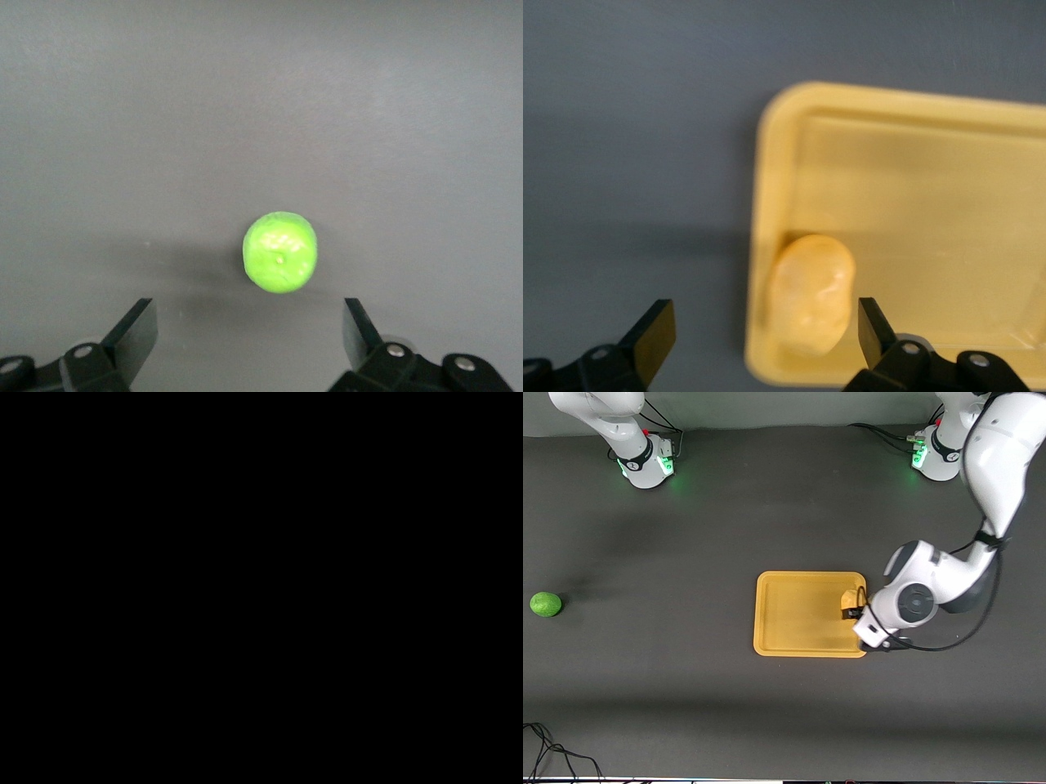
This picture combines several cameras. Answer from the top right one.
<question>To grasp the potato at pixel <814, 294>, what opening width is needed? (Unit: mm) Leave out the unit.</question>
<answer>66</answer>
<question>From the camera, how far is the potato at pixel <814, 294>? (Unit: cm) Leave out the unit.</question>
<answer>23.4</answer>
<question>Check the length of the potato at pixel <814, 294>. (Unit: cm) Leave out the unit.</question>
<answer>9.8</answer>
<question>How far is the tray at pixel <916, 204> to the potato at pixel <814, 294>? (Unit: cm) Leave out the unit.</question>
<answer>11.2</answer>
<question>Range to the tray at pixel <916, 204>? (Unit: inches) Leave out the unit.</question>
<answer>10.3</answer>
